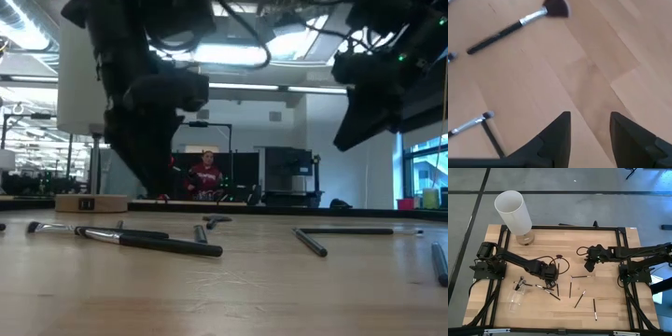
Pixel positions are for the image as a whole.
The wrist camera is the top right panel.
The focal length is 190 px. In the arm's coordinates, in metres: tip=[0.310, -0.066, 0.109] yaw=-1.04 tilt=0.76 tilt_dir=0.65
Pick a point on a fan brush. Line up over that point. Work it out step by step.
Fan brush: pixel (518, 25)
Where the gripper would land: (594, 147)
Gap right in the picture ≈ -0.095 m
Gap up in the picture ≈ 0.161 m
Picture right, in the arm's axes = (cos(yaw), sin(yaw)) = (cos(-1.04), sin(-1.04)) = (0.506, -0.862)
Picture up, in the arm's axes = (-sin(yaw), cos(yaw)) = (0.862, 0.506)
Move = gap right × picture right + gap up × picture up = -0.095 × (0.506, -0.862) + 0.161 × (0.862, 0.506) = (0.091, 0.163) m
Goal = tip + move = (0.310, -0.066) + (0.091, 0.163) = (0.401, 0.097) m
Length of the move = √(0.091² + 0.163²) = 0.187 m
Lined up already (within 0.02 m)? 0.187 ≥ 0.02, so no
